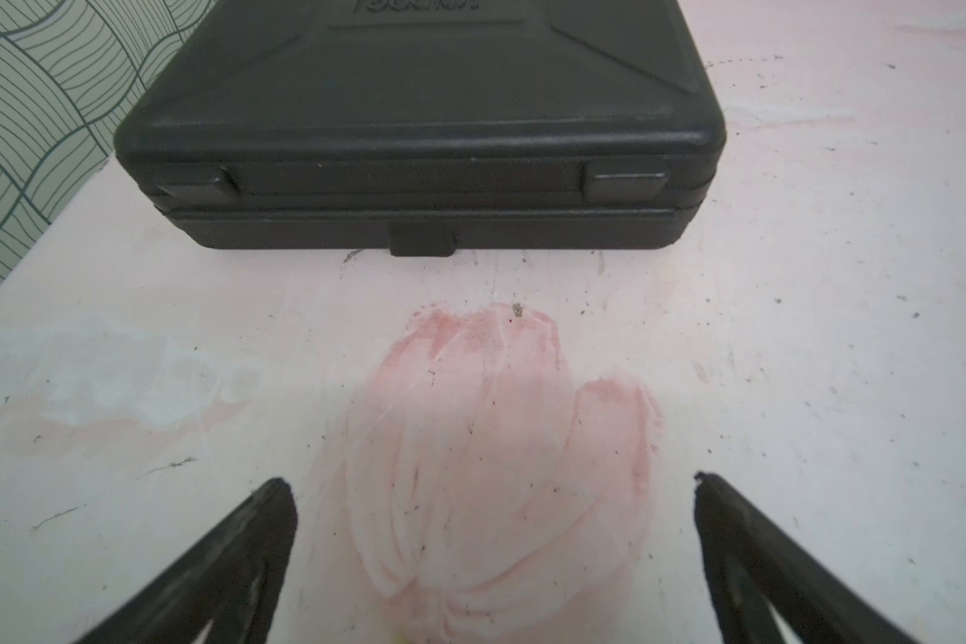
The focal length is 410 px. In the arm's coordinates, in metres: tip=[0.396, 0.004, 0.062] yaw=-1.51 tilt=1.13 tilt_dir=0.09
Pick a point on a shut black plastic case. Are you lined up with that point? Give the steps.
Shut black plastic case: pixel (422, 91)
Going straight down, the gripper lands at: (503, 531)
Error right in the image ≈ -0.025 m
Error up in the image ≈ 0.125 m
Image right, in the arm's axes = (cos(yaw), sin(yaw)) = (cos(-1.51), sin(-1.51)) = (0.061, -0.998)
Image up, in the arm's axes = (-sin(yaw), cos(yaw)) = (0.998, 0.061)
Move = error right * image right + error up * image up = -0.025 * (0.061, -0.998) + 0.125 * (0.998, 0.061) = (0.123, 0.033) m
Goal = tip + move = (0.396, 0.004) + (0.123, 0.033) = (0.519, 0.037) m
Length of the move = sqrt(0.123^2 + 0.033^2) = 0.127 m
Lined up (within 0.02 m)? 0.127 >= 0.02, so no
